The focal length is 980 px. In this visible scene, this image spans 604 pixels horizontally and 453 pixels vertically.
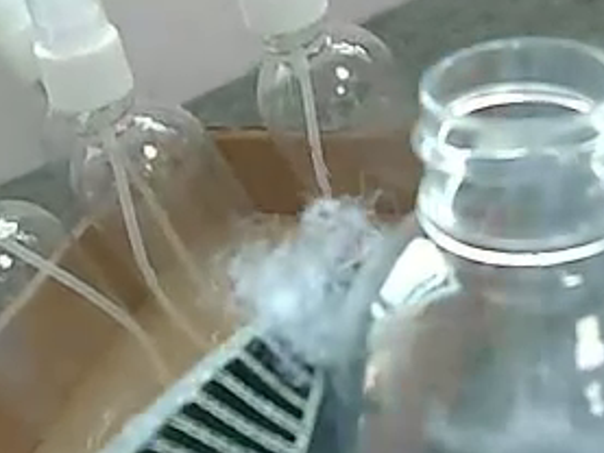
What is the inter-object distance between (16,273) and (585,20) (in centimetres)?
24.1

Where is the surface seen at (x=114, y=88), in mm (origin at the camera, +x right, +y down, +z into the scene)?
(-50, -37, 271)

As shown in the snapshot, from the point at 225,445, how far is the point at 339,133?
18.5cm

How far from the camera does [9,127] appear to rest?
0.49m

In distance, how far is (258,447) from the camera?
0.328 feet

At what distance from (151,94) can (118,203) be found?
0.668ft

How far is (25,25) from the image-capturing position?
0.30m

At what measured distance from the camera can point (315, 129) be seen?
27.6 centimetres

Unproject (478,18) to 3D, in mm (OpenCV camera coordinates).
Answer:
(78, -92, 427)

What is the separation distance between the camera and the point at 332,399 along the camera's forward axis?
0.11 meters

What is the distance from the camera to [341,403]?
110 mm

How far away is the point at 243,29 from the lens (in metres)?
0.47

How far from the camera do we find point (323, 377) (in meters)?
0.11

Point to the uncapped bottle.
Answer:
(528, 266)
